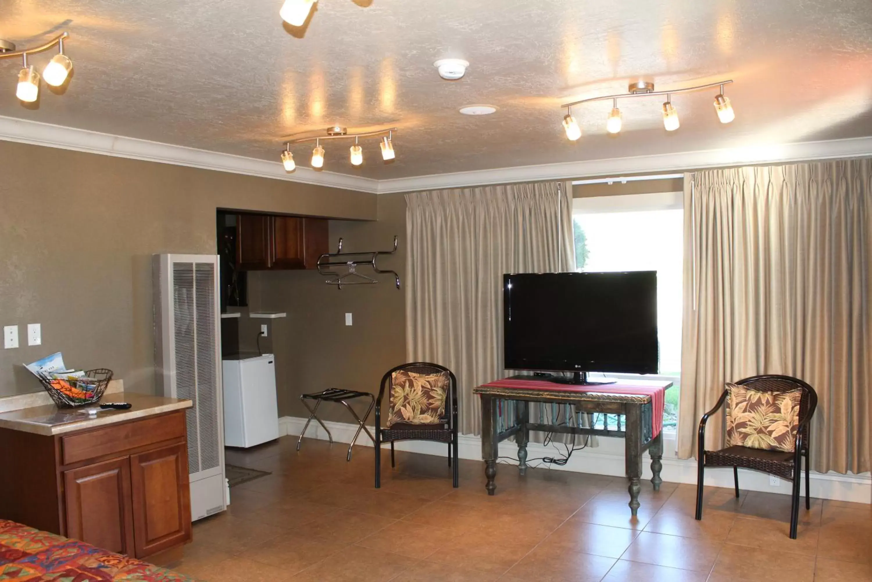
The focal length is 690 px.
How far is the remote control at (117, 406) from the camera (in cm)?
354.9
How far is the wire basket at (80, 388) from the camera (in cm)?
351.8
